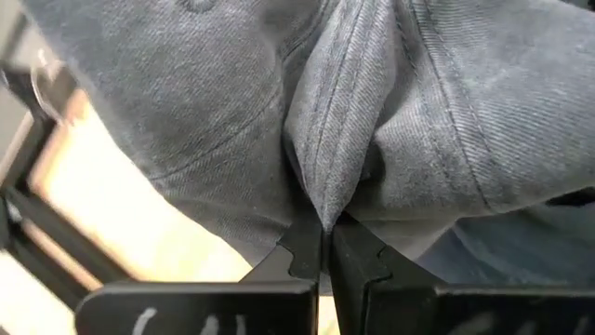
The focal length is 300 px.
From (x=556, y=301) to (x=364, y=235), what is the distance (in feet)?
0.15

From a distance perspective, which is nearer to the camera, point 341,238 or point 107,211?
point 341,238

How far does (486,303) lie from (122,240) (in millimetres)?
424

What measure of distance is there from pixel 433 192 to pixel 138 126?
0.282 feet

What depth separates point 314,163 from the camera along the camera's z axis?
88 millimetres

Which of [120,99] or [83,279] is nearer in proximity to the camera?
[120,99]

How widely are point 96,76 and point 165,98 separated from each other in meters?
0.02

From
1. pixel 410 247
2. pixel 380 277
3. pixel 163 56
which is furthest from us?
pixel 410 247

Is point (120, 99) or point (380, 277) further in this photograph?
point (120, 99)

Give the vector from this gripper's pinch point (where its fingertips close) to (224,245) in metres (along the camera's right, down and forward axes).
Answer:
(-0.097, 0.067, 0.238)

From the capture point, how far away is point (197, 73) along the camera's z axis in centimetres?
8.3

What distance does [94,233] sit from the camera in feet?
1.25

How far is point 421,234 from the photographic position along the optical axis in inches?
4.25

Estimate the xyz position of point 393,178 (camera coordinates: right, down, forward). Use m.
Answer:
(0.028, 0.002, 0.090)

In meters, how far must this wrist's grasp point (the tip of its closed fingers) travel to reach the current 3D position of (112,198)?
0.36

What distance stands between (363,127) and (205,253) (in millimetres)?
317

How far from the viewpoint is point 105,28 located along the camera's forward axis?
0.08m

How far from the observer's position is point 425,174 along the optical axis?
0.281 ft

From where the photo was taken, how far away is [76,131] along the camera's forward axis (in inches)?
15.18

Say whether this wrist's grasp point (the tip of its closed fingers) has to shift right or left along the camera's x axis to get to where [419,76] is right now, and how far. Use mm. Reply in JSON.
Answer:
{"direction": "right", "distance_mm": 25}

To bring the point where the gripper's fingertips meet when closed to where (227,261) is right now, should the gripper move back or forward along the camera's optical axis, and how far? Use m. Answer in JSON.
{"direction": "forward", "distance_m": 0.238}

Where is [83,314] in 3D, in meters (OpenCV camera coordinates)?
(-0.026, 0.017, 0.035)

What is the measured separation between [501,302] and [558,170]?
0.211ft

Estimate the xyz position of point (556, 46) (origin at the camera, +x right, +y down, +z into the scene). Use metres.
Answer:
(0.072, -0.034, 0.083)

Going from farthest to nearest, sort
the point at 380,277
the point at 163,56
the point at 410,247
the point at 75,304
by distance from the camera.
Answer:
the point at 75,304 > the point at 410,247 > the point at 163,56 > the point at 380,277

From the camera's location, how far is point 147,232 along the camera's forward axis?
367mm

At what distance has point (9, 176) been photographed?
384 millimetres
